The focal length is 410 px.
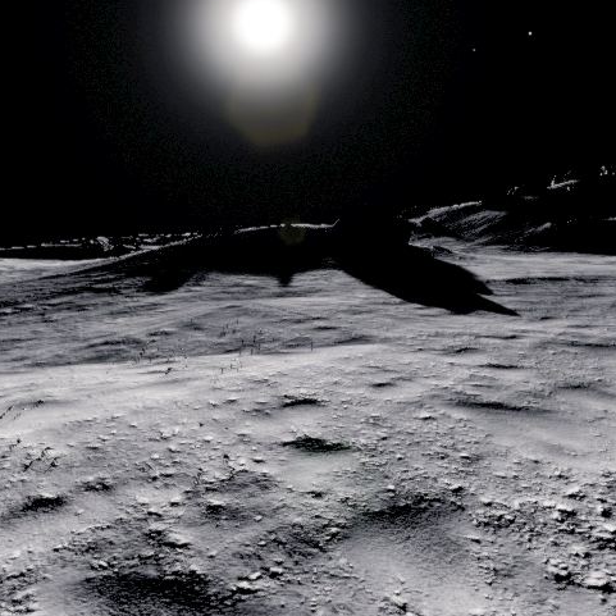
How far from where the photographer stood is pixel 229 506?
3.21 meters

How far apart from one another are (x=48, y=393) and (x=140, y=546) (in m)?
4.28

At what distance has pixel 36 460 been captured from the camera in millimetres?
3741

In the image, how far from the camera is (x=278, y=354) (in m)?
8.16

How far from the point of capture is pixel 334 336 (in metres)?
9.26

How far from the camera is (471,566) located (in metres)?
2.70

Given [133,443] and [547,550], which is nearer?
[547,550]

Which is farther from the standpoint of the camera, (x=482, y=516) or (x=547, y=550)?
(x=482, y=516)

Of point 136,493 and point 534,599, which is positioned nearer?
point 534,599

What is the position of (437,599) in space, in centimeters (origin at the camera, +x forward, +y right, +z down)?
(246, 74, 167)

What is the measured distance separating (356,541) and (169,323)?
32.2 ft

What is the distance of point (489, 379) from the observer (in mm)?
6186

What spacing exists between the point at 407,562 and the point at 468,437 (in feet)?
6.48

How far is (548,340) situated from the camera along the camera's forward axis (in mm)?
8357

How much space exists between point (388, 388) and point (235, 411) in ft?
7.06

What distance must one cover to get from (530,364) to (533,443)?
308 centimetres

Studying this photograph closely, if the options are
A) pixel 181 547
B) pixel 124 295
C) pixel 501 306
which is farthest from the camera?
pixel 124 295

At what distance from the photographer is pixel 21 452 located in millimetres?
3857

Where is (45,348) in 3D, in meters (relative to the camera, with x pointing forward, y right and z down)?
(10.72, -6.91, 1.07)

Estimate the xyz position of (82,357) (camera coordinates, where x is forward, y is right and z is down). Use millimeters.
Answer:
(9428, -5199, 1145)

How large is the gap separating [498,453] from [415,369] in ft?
8.52

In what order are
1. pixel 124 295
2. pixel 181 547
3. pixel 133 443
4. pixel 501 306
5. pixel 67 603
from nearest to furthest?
1. pixel 67 603
2. pixel 181 547
3. pixel 133 443
4. pixel 501 306
5. pixel 124 295

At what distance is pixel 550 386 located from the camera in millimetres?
5947
